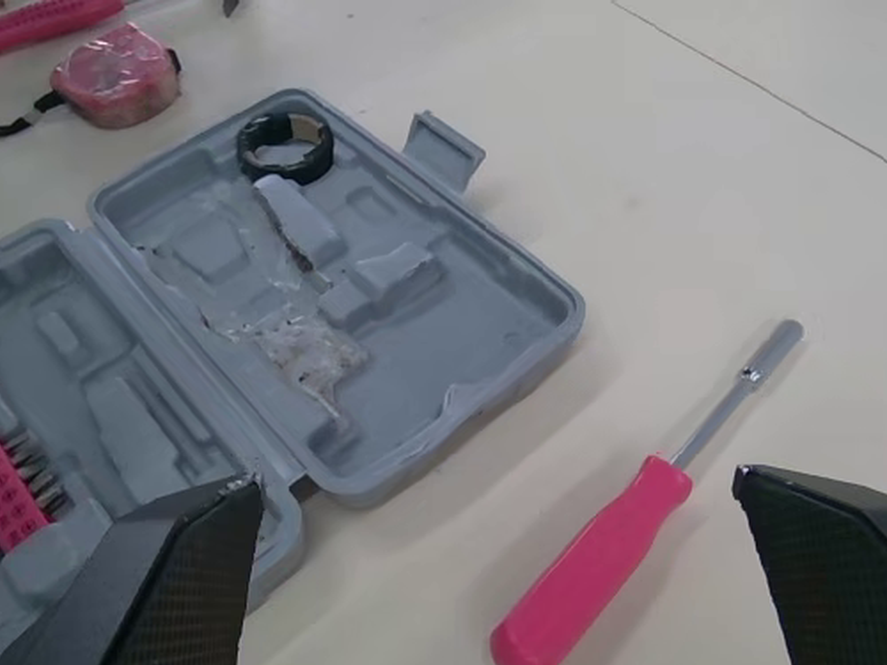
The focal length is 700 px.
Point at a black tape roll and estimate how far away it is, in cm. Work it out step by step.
Pixel: (277, 128)
Edges: (236, 143), (332, 151)
Apparent size = √((332 − 236)² + (151 − 143)²) = 96 px
True size ≈ 4.5 cm
Distance from the camera = focal length × true size ÷ apparent size = 700 × 4.5 ÷ 96 = 32.8 cm
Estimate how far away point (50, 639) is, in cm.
6.1
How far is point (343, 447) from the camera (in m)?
0.243
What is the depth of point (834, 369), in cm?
25.9
